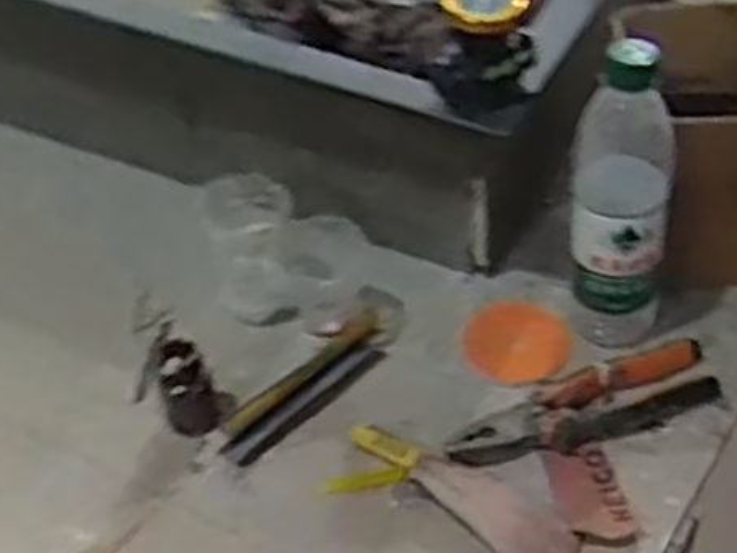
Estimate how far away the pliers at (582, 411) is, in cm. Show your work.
Edge pixels: (449, 460), (713, 376)
Real size across the line of sight ≈ 19.5 cm
Apparent size = √((713 − 449)² + (460 − 376)²) = 277 px
Focal length ≈ 1190 px
Distance = focal length × real size ÷ apparent size = 1190 × 19.5 ÷ 277 = 83.8 cm
